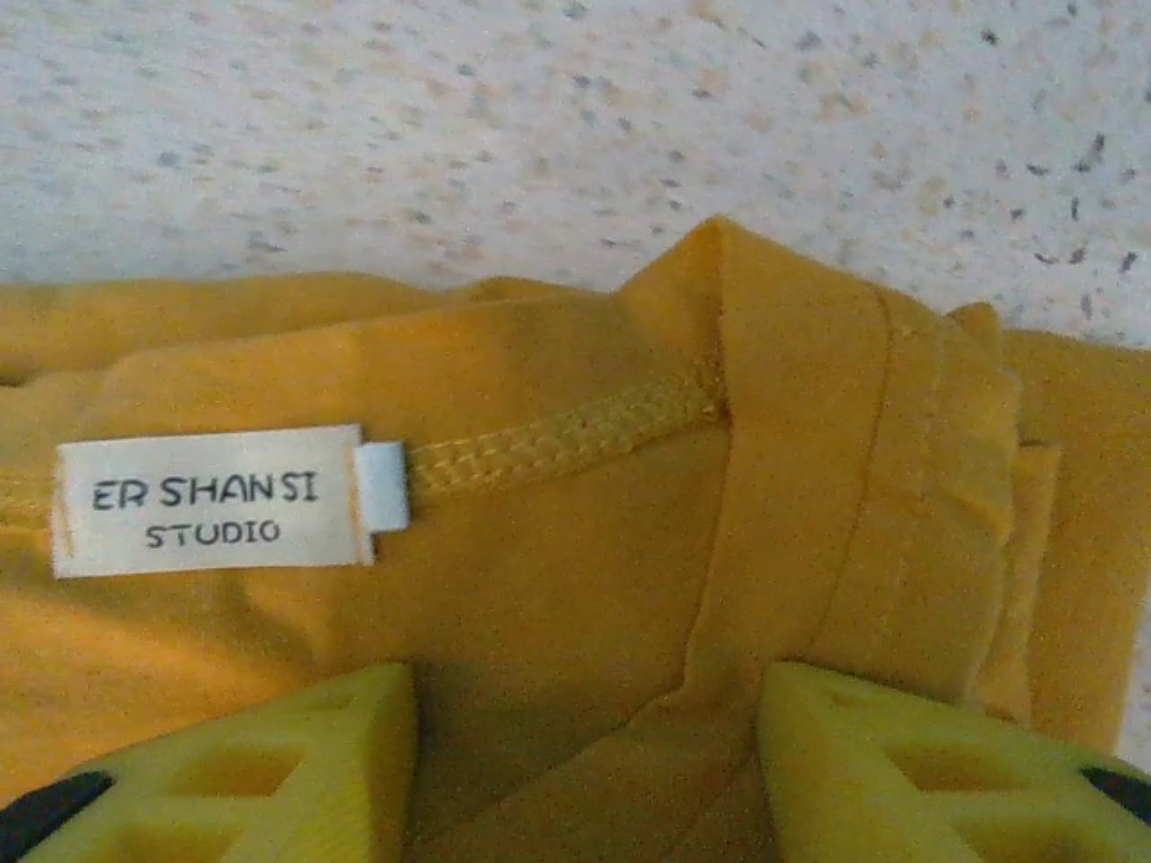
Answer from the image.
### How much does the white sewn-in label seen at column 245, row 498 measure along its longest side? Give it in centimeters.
4.0

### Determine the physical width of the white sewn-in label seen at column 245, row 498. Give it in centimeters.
1.7

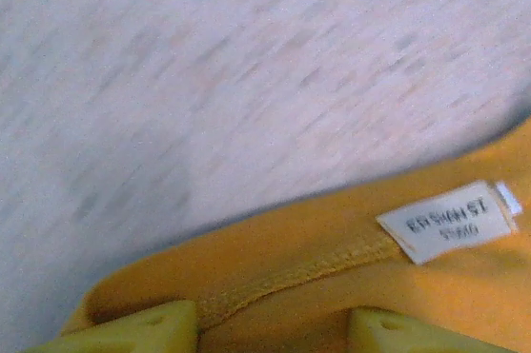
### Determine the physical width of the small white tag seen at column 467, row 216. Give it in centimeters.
1.7

